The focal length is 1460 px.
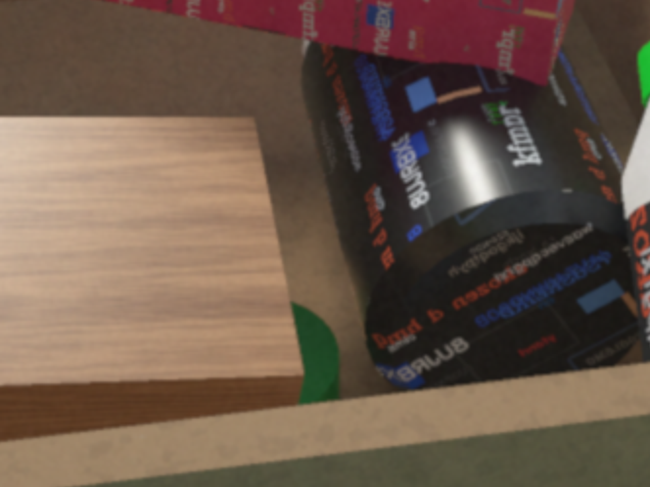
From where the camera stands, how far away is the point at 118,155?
15.54 inches

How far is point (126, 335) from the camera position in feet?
1.148

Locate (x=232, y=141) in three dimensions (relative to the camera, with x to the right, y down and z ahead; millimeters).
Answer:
(-26, -28, 405)

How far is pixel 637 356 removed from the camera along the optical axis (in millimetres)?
459

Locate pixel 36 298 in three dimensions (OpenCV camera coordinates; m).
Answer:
(-0.070, 0.013, 0.354)

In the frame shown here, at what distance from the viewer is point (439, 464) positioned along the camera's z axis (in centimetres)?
22.4

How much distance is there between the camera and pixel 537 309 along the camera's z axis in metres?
0.401

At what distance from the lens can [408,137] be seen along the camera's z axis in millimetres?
407

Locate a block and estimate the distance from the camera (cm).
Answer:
[116,276], 36.3 cm

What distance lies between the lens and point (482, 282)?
0.390 m

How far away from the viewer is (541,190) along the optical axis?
37.9cm
